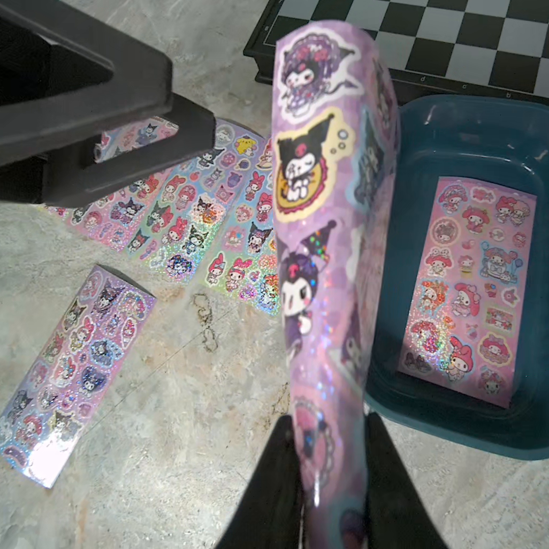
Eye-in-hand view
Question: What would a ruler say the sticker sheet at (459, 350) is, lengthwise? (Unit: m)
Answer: About 0.174 m, I think.

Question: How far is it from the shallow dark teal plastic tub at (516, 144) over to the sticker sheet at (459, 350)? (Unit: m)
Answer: approx 0.178 m

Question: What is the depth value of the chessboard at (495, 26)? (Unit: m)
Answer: 0.351 m.

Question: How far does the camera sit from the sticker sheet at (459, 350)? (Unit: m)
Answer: 0.301 m or so.

